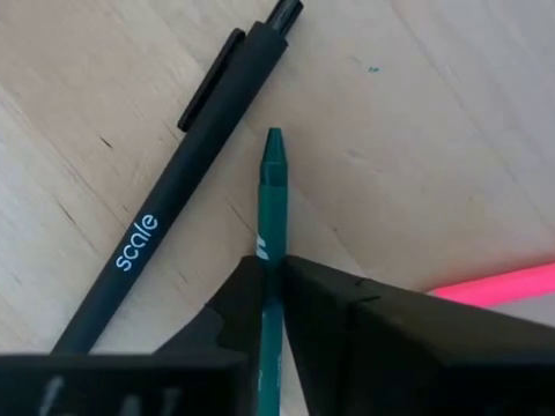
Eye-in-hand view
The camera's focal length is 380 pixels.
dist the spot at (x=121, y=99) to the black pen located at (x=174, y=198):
0.029 meters
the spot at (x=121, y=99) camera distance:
0.096 meters
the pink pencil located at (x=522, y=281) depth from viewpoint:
0.111 meters
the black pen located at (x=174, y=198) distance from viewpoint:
0.099 meters
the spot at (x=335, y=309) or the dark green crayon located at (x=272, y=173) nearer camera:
the spot at (x=335, y=309)
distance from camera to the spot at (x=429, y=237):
0.108 meters
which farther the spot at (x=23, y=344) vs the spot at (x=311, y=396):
the spot at (x=23, y=344)
